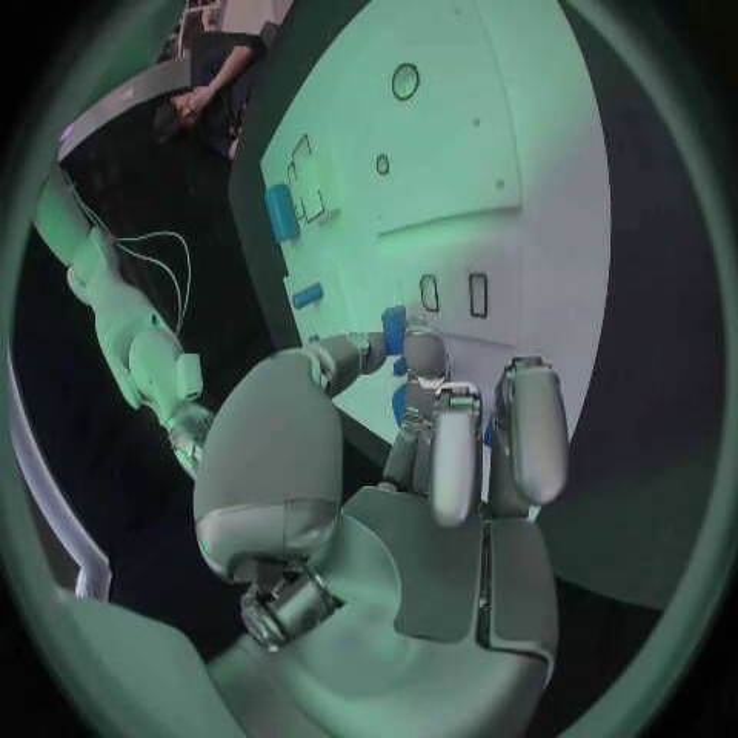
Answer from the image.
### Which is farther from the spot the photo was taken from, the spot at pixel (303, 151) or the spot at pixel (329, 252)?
the spot at pixel (329, 252)

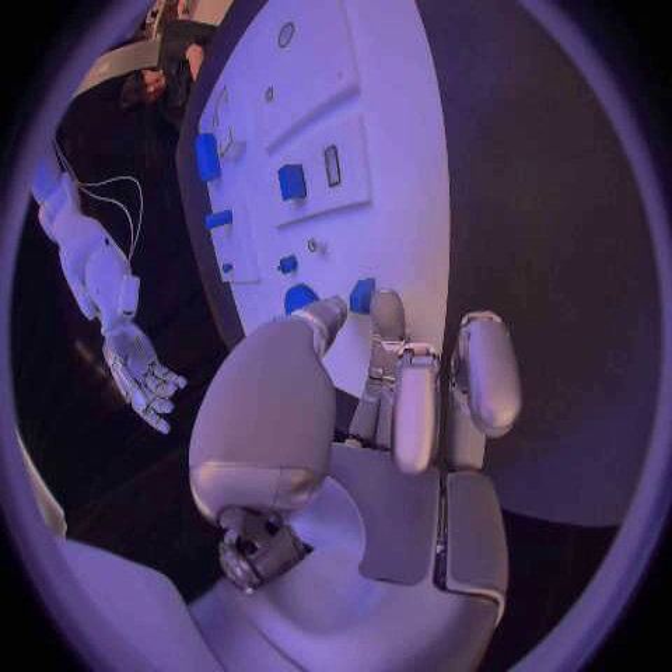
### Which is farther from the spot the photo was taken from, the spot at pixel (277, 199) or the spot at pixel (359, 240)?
the spot at pixel (277, 199)

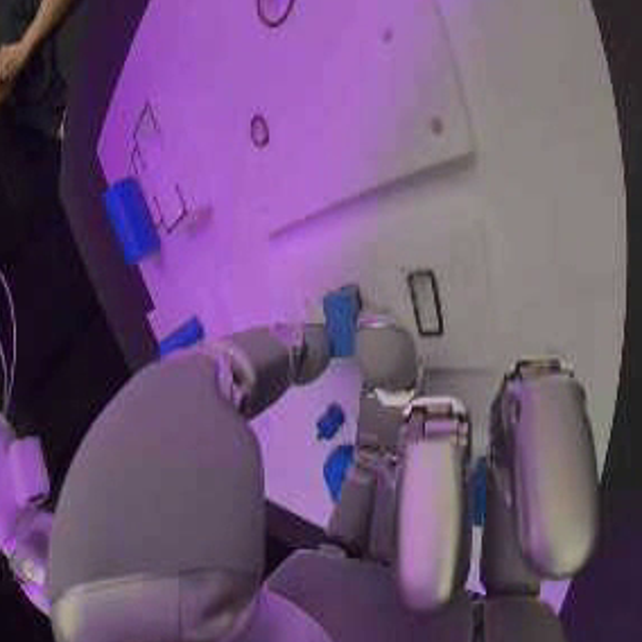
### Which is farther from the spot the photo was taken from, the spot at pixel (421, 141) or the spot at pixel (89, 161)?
the spot at pixel (89, 161)

